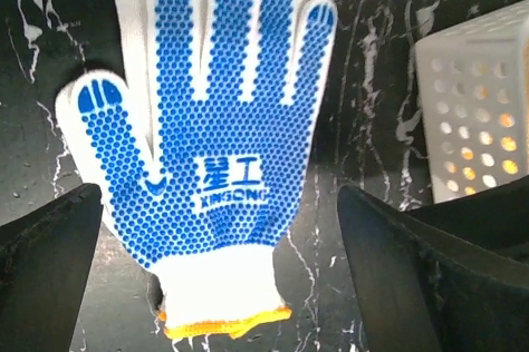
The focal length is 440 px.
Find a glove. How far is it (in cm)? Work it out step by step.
Location: (193, 147)
Endpoints: (55, 111), (309, 151)
Size in pixels = sqrt((309 - 55)^2 + (151 - 111)^2) = 257 px
Actual size: about 14.9 cm
Distance = focal length * actual size / size in pixels = 440 * 14.9 / 257 = 25.5 cm
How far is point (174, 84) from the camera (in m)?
0.235
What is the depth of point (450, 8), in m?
0.303
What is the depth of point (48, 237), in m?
0.106
